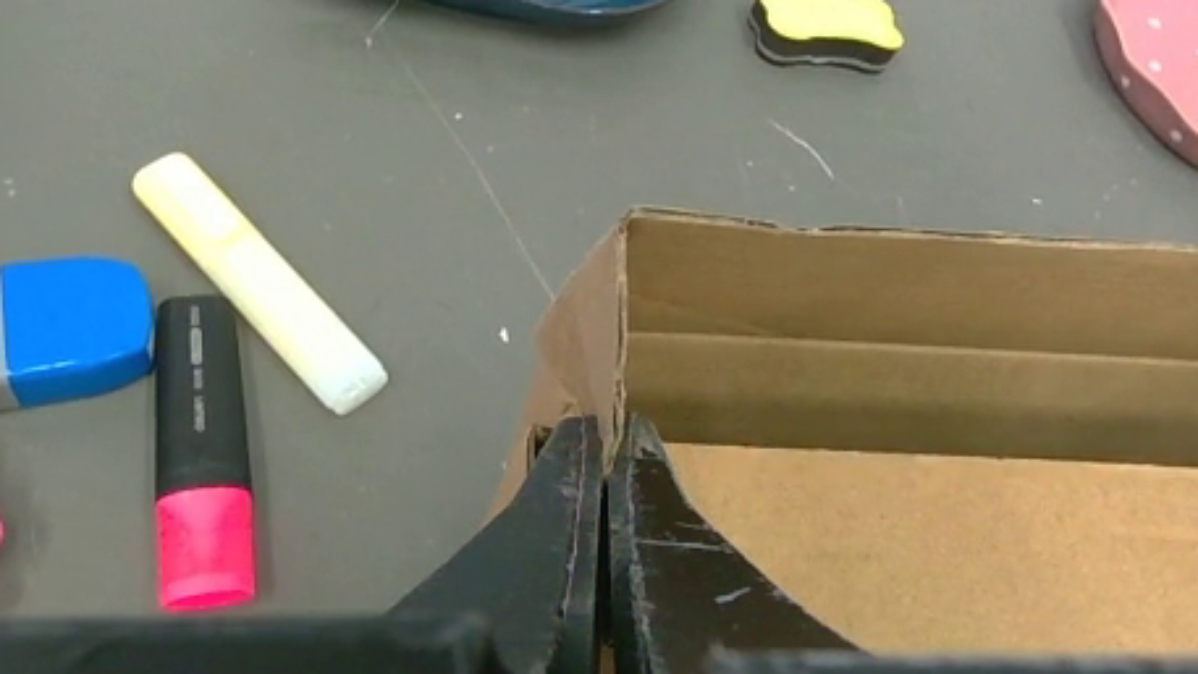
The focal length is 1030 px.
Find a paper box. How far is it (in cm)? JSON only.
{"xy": [1015, 441], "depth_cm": 19.9}
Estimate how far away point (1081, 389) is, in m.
0.189
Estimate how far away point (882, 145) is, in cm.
48.5
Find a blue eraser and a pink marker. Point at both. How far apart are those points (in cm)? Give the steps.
Blue eraser: at (53, 326), depth ≈ 31.7 cm
Pink marker: at (205, 502), depth ≈ 30.3 cm
Gap across the image ≈ 7.4 cm
Depth gap = 31.7 - 30.3 = 1.4 cm
Total distance = √(gap across the image² + depth gap²) = √(7.4² + 1.4²) = 7.5 cm
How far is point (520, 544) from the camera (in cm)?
9.8
